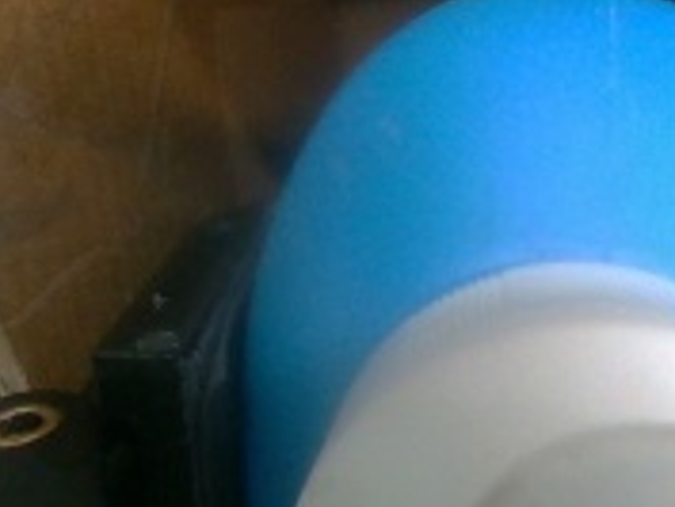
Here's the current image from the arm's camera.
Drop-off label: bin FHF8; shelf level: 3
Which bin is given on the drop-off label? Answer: The drop-off label gives bin FHF8.
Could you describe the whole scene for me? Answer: This is a blurry close-up of a rounded blue object with a white, cap-like part at its lower end, filling much of the right side. To its left is a black block-like thing, with a brown surface behind and a small brass-coloured ring near the lower left corner.
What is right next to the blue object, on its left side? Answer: A black, box-like block
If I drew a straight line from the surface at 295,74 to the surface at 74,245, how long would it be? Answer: Just about 9.9 cm.
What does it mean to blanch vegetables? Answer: Boil briefly, then cool in ice water
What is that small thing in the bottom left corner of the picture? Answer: A brass-coloured ring around a dark hole
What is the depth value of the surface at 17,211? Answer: Approximately 8.5 cm.
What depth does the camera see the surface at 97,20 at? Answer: It's about 10.0 cm away.
